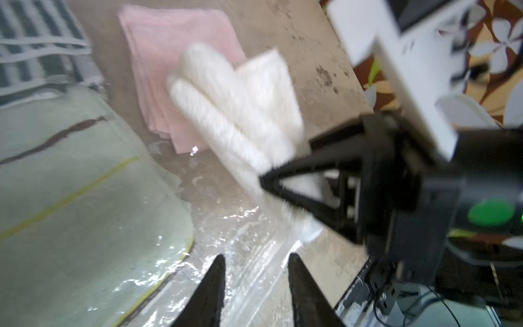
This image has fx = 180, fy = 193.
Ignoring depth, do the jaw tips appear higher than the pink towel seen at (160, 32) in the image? No.
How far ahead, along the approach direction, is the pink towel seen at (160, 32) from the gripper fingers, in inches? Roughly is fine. 9 in more.
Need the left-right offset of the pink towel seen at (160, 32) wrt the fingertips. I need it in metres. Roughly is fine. Should be 0.13 m left.
